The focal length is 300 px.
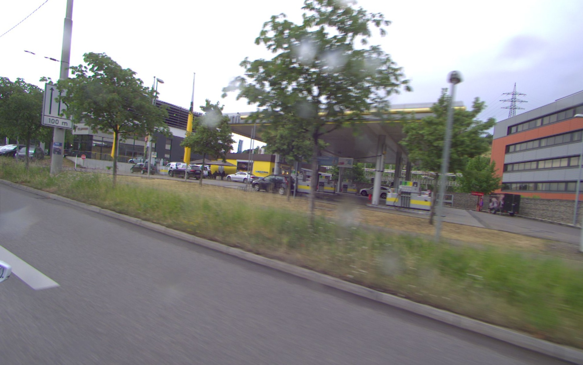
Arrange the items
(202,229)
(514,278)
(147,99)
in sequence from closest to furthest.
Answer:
(514,278) < (202,229) < (147,99)

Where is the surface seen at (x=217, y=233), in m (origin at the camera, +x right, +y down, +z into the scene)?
(-1.78, 0.99, 7.12)

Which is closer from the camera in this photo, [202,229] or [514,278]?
[514,278]

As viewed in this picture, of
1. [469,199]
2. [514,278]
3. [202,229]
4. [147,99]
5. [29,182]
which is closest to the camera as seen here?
[514,278]

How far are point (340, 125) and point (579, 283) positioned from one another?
503cm

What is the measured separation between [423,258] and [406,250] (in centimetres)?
49

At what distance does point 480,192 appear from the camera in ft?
117

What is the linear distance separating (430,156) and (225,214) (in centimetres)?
888

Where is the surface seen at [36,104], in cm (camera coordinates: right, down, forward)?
(-1424, -460, 1664)

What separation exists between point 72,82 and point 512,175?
75.7 metres

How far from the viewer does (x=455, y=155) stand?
11724mm

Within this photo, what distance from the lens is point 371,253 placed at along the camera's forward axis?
20.2 feet

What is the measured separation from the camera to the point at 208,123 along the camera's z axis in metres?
19.7

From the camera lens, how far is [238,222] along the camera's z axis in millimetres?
7710

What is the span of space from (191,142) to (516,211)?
30.1 meters

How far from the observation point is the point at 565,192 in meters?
49.9

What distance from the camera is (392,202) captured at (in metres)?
20.9

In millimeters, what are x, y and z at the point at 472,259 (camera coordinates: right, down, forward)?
(3416, 1263, 5680)

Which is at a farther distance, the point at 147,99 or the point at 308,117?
the point at 147,99

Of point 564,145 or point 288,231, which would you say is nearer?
point 288,231

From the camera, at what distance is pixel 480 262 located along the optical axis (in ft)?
18.9

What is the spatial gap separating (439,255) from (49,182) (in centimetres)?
1561

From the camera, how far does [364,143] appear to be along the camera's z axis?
88.4 feet
